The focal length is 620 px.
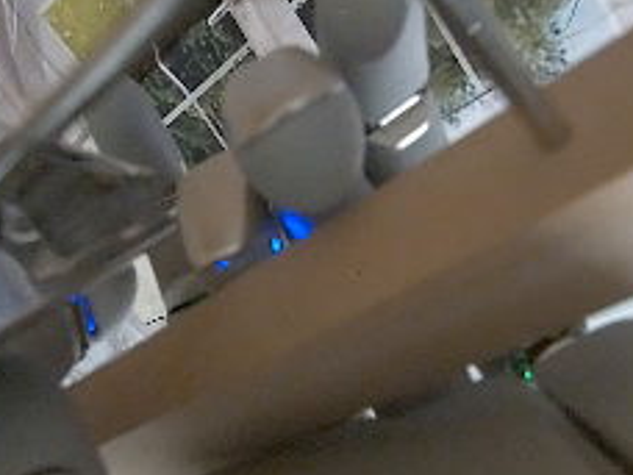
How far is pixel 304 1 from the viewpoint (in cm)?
41.0

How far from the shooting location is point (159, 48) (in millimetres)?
475

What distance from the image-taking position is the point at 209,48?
0.458m

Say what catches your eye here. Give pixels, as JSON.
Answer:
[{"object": "hanger", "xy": [495, 223]}]

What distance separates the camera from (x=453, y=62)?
0.400 metres
